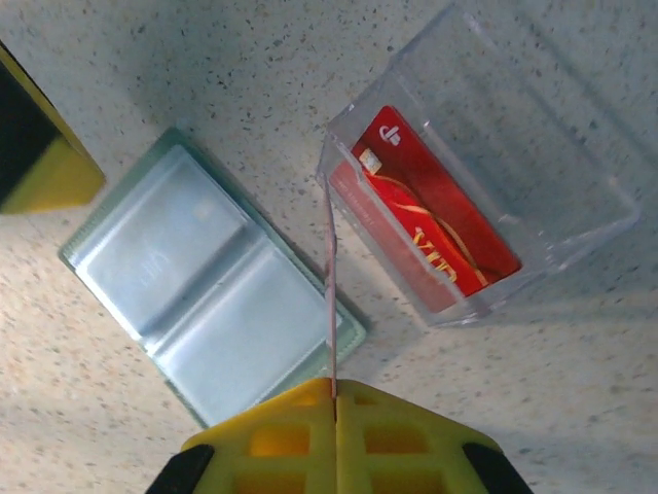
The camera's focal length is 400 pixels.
Operator: distance point column 475, row 363 and point column 50, row 226
Report lengths in cm. Tell me briefly.
Robot: About 25.8 centimeters, straight-line.
Operator: how far is point column 331, row 116 from point column 149, row 454 in real life
Report lengths in cm. Tell me briefly.
Robot: Approximately 21.8 centimeters.
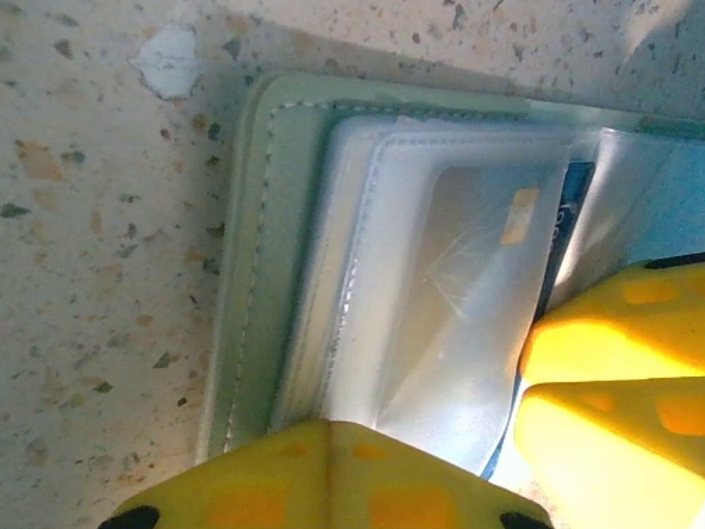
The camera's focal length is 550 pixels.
Operator: distance the grey card near column 474, row 281 and point column 438, row 412
Report lengths in cm. Tell me briefly.
Robot: About 3.1 centimeters, straight-line.
Operator: how far is point column 632, row 315 from point column 160, row 515 in real life
Report lengths in cm. Tell me briefly.
Robot: Approximately 10.5 centimeters.
